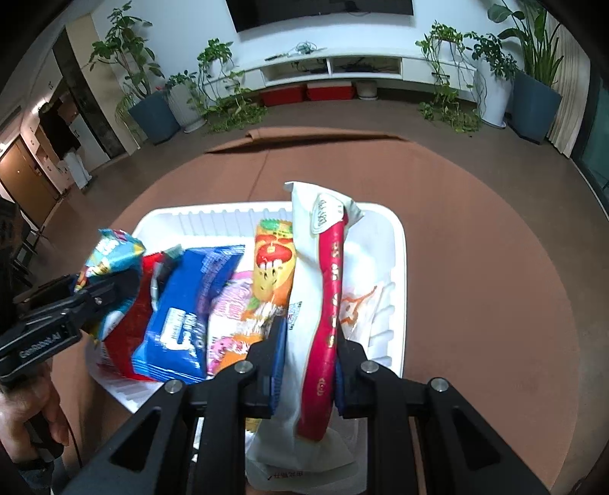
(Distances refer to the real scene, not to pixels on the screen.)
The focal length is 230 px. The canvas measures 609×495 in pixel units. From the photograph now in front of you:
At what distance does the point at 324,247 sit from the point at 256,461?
0.105 m

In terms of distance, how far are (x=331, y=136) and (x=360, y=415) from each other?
301 millimetres

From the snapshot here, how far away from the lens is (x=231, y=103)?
1.397 meters

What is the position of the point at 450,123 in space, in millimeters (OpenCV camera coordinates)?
(892, -854, 1043)

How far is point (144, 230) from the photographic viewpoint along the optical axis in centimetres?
21.4

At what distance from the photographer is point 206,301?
0.459ft

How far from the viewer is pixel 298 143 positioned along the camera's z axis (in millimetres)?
282

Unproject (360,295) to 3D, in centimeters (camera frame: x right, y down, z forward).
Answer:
(3.6, 2.1, 14.9)

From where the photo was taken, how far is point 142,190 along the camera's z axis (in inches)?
50.57

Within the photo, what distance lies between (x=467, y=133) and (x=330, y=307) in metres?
1.536

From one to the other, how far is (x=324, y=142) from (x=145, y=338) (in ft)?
0.930

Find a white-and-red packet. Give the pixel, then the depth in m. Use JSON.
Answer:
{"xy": [324, 286], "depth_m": 0.097}

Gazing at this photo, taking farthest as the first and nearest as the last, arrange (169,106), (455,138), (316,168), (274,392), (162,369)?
(169,106) > (455,138) > (316,168) > (162,369) > (274,392)

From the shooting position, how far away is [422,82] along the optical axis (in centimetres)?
101.4

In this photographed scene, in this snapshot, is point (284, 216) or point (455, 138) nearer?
point (284, 216)

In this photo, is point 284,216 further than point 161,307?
Yes

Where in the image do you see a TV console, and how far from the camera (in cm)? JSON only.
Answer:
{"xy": [335, 67], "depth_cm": 117.1}

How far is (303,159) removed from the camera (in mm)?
258

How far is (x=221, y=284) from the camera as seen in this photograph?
152 millimetres
